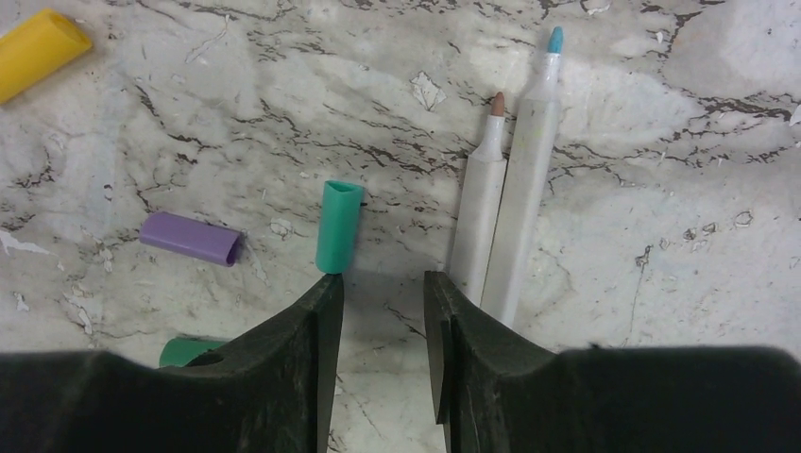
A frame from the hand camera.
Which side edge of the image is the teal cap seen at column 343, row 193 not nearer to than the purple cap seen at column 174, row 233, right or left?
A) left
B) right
A
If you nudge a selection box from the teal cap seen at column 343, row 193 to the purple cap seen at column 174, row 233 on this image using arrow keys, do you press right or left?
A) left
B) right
A
